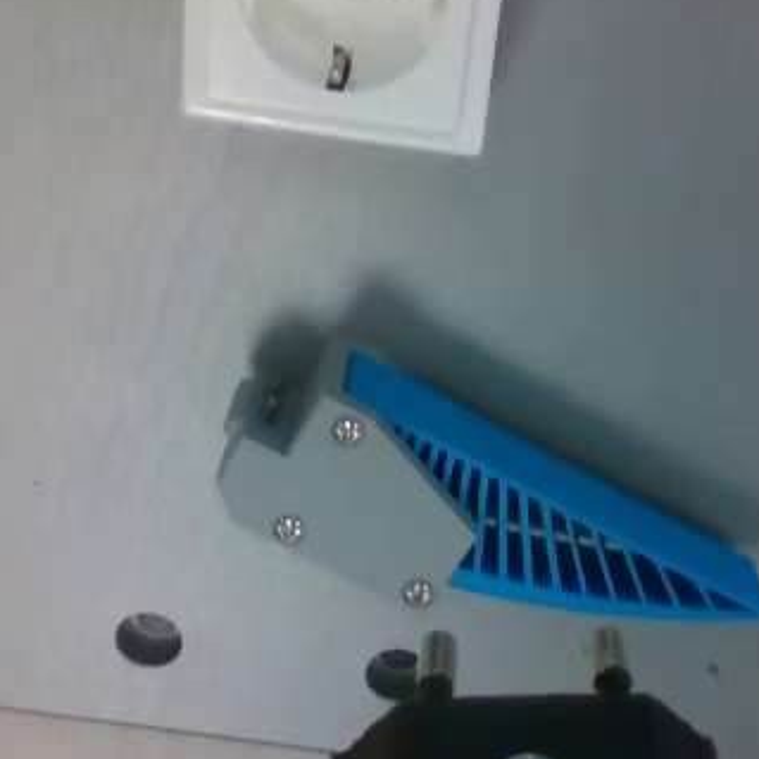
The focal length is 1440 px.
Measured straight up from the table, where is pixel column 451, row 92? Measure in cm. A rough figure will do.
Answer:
5 centimetres.
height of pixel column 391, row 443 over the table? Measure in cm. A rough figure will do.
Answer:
4 centimetres.
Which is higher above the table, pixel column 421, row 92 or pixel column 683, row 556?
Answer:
Pixel column 421, row 92.
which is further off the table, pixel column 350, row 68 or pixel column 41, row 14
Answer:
Pixel column 350, row 68.
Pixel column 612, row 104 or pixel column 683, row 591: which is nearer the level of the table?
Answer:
Pixel column 612, row 104.
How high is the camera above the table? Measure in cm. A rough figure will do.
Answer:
34 centimetres.
